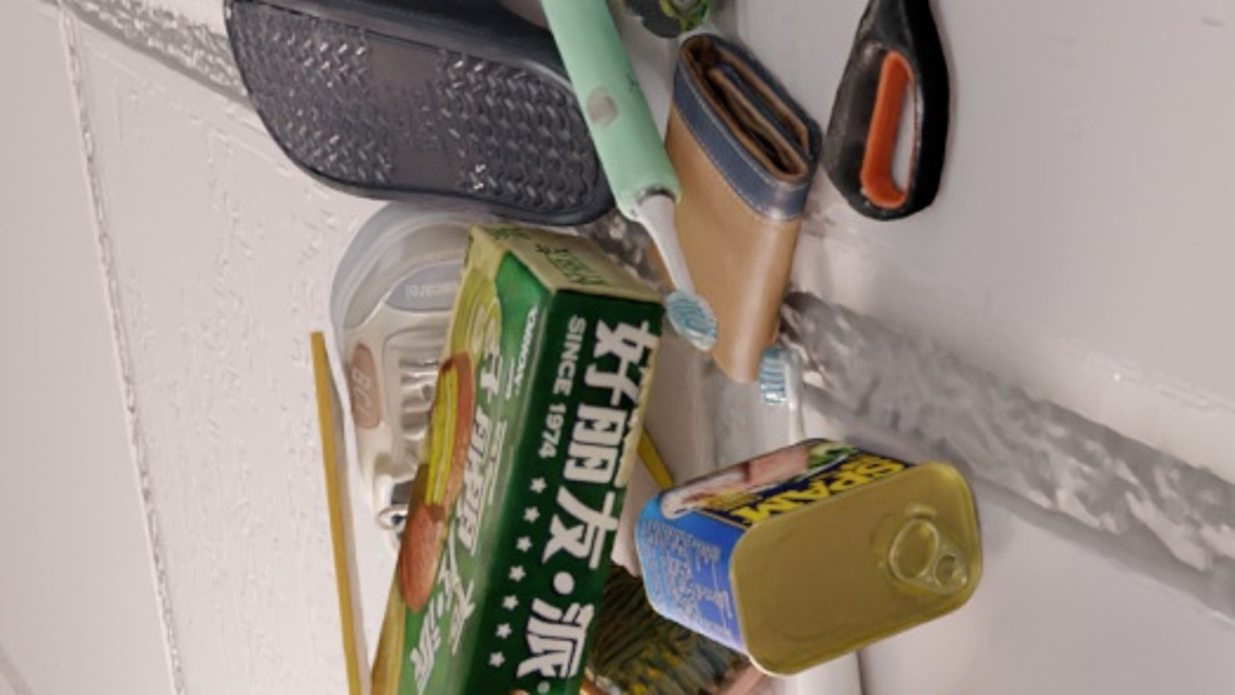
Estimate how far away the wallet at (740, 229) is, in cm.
85.6
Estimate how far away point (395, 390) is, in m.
1.06
